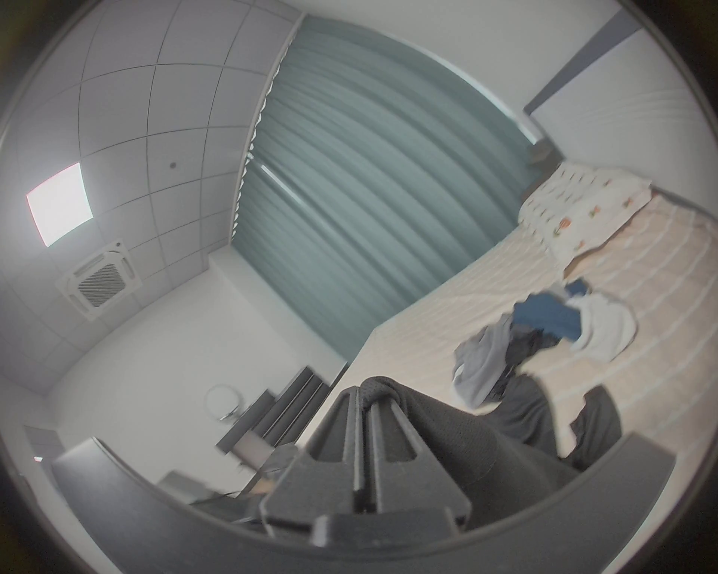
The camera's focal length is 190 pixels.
What's the depth to the point at (x=350, y=197), in meters? Tell me briefly.
Roughly 1.66 m.
How far does the point at (x=261, y=385) lie from the point of view of this shot, in meters? Tell me briefly.
Estimated at 2.54 m.
What's the camera depth reading for the point at (x=235, y=429), in meters? Tell me briefly.
It's 1.75 m away.
How much distance lies between the point at (x=350, y=197) and the point at (x=290, y=260), point to point, in meters? Tell me briefly.
Roughly 1.24 m.
Tell me the distance from the camera to the point at (x=521, y=186). [meters] Tell me briefly.
1.01 m.
